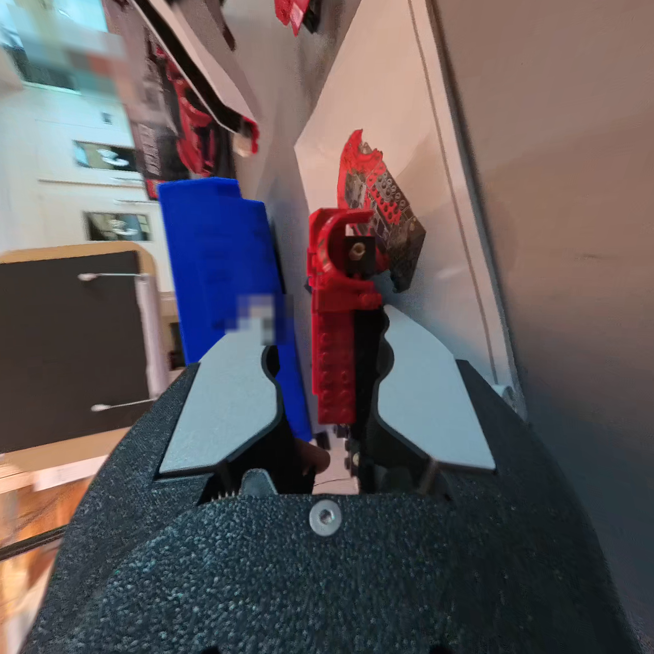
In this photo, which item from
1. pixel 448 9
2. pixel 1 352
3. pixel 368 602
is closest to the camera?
pixel 368 602

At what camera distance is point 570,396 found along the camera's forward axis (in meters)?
0.08

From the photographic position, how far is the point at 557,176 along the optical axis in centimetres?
7.6

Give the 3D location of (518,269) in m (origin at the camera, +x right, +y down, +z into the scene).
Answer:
(0.062, -0.019, 0.088)

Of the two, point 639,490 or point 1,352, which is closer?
point 639,490

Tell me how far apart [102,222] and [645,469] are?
5.34m

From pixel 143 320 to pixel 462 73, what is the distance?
501mm

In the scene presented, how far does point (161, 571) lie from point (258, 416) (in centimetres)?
3.4

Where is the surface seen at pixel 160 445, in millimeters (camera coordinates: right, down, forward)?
(-41, 29, 67)

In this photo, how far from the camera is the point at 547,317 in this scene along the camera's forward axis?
83 mm

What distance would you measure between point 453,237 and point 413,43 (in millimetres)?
81

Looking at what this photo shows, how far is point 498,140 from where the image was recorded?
0.09 m

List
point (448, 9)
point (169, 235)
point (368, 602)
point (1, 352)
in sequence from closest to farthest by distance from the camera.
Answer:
point (368, 602)
point (448, 9)
point (169, 235)
point (1, 352)

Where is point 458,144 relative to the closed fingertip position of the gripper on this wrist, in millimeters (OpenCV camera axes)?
(47, -57, -45)

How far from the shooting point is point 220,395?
0.261 ft

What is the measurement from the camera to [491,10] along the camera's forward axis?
8.5 cm

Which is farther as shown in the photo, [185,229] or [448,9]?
[185,229]

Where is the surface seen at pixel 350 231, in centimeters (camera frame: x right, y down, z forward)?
(1.4, -5.7, 16.4)

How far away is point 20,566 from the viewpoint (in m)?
3.11

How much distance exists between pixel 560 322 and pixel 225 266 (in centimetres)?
25.9

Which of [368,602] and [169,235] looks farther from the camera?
[169,235]

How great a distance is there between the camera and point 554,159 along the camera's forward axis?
76 mm

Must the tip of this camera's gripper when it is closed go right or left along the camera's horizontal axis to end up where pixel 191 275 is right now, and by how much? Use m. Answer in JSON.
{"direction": "left", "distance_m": 0.124}

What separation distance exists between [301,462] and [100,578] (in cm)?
8.8

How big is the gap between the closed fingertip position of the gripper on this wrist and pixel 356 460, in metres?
0.07

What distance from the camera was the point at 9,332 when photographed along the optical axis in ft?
1.37

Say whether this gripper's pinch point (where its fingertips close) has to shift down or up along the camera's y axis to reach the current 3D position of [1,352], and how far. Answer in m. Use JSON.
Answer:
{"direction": "down", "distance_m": 0.047}
